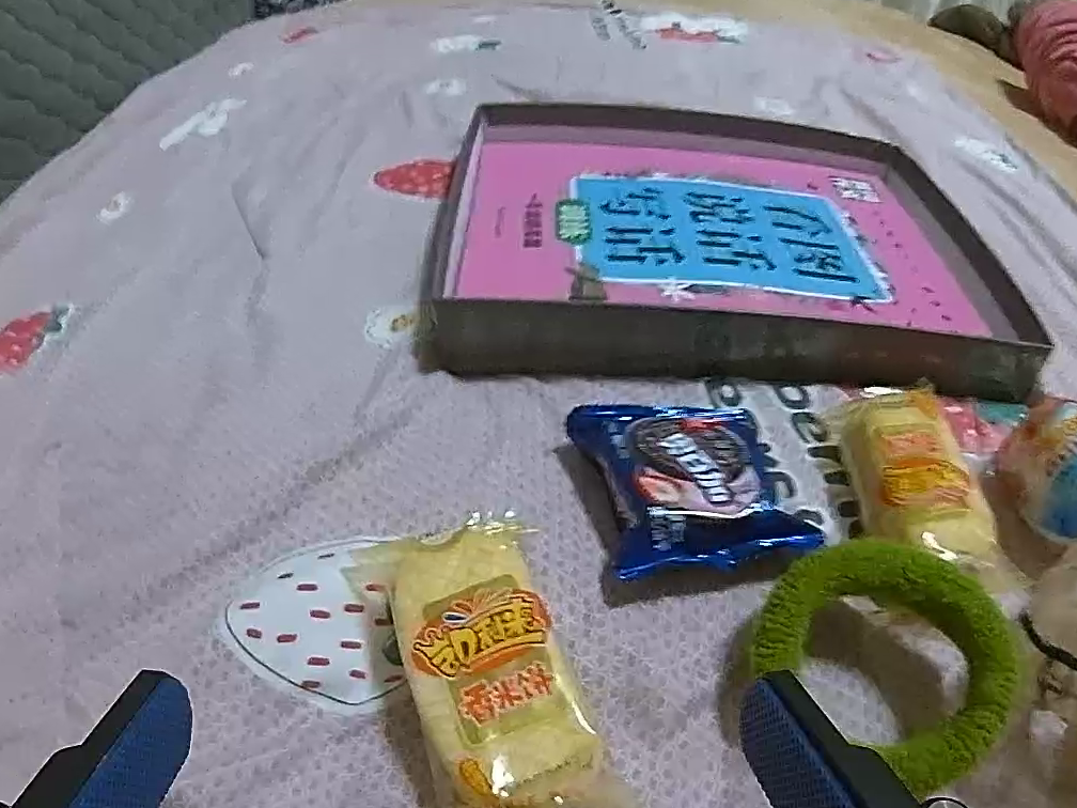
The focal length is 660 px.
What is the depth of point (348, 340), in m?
0.28
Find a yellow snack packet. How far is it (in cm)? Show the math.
Position in the image: (509, 730)
Opposite edges: (417, 708), (566, 660)
Size in pixels = sqrt((566 - 417)**2 + (708 - 660)**2) = 157 px
Actual size ~ 3.9 cm
Distance from the camera = focal length * actual size / size in pixels = 660 * 3.9 / 157 = 16.4 cm
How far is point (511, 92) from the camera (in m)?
0.45
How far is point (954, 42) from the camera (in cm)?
89.3
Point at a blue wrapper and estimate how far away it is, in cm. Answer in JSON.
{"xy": [686, 474], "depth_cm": 20.0}
